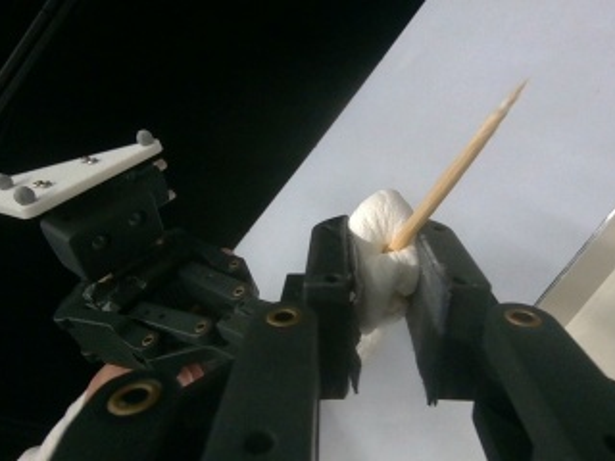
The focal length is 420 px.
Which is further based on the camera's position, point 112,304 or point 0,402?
point 0,402

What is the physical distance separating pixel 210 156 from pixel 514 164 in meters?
0.792

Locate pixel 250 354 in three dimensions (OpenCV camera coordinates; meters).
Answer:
(-0.008, 0.018, 0.062)

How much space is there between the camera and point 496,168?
26.5 cm

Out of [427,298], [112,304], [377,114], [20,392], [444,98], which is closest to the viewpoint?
[427,298]

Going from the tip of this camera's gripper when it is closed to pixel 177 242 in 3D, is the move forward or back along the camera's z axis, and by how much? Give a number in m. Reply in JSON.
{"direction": "forward", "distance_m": 0.106}

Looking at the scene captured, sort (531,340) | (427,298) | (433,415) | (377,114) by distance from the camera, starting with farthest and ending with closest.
(377,114), (433,415), (427,298), (531,340)

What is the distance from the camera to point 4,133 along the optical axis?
3.070 ft

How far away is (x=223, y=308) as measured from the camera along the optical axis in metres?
0.197

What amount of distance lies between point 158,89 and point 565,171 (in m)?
0.861

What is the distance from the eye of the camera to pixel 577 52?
0.262 m

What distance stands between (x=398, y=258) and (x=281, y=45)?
865 mm

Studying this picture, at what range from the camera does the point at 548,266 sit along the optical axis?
20.7cm

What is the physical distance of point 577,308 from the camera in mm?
182

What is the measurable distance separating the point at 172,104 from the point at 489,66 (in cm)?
74.4

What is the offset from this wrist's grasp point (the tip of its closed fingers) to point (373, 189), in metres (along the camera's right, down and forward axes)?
(0.041, -0.042, 0.248)

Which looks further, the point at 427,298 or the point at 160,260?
the point at 160,260

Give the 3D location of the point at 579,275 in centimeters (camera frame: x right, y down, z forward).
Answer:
(12.3, 2.0, 17.9)

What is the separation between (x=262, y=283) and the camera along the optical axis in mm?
425

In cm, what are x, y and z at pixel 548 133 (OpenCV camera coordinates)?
(14.9, -6.0, 24.7)

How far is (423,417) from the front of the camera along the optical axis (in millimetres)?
218

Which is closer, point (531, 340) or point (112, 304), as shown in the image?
point (531, 340)

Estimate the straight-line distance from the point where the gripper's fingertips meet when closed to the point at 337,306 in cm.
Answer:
3.7

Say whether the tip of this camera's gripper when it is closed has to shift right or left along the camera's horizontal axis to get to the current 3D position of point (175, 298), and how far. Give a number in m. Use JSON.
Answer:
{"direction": "left", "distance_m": 0.080}

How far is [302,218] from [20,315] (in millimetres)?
1014

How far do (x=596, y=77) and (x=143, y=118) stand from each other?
0.880 meters

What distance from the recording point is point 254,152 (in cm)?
95.1
